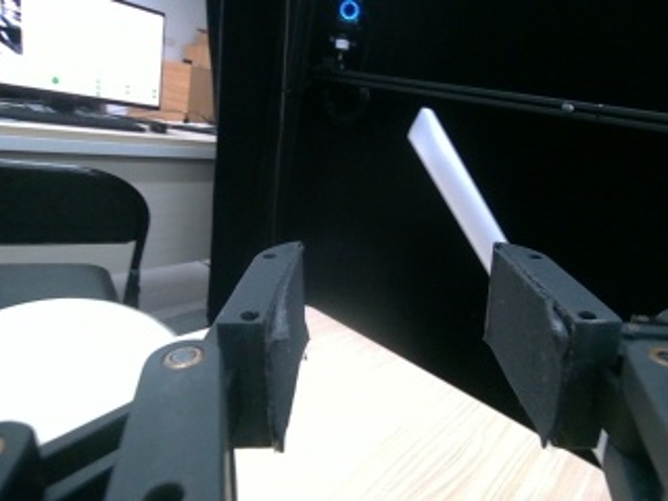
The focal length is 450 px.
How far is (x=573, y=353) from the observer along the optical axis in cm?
6.9

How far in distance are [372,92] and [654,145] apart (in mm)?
806

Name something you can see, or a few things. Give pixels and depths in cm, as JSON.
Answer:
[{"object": "lit monitor", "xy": [63, 49], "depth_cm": 152.7}]

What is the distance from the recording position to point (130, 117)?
72.19 inches

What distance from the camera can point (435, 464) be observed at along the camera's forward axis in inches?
16.71

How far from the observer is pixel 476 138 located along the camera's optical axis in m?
1.252

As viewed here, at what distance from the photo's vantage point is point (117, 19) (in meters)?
1.609

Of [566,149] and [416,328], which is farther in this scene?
[416,328]

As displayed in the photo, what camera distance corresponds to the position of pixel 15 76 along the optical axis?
146.2 centimetres

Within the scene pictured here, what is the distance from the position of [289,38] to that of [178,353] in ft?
4.991

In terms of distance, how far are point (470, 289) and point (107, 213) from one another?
965mm

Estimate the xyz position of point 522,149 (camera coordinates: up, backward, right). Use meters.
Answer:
(0.267, -1.174, 0.499)

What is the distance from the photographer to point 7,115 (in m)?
1.378

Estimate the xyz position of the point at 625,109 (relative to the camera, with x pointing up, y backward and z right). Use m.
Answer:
(0.317, -0.984, 0.654)

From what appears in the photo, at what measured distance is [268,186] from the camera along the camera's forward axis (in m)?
1.591

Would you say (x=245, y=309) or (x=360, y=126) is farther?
(x=360, y=126)

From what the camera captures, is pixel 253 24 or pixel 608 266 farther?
pixel 253 24

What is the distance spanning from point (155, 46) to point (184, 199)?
0.584 metres
